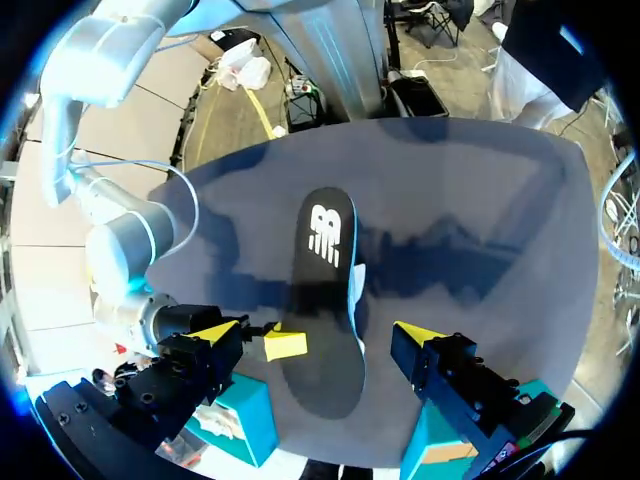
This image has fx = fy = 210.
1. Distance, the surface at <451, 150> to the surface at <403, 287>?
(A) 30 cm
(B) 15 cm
A
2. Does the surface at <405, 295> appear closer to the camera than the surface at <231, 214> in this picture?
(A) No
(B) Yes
B
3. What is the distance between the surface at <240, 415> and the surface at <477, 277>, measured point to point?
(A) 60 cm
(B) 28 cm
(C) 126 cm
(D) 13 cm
A
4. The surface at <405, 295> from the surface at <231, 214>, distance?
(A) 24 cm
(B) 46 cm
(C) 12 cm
B
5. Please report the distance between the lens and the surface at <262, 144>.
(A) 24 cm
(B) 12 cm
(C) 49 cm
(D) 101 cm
C
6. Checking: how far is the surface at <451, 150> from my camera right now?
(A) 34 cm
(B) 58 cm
A
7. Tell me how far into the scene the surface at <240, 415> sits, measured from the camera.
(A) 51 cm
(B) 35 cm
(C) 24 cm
B
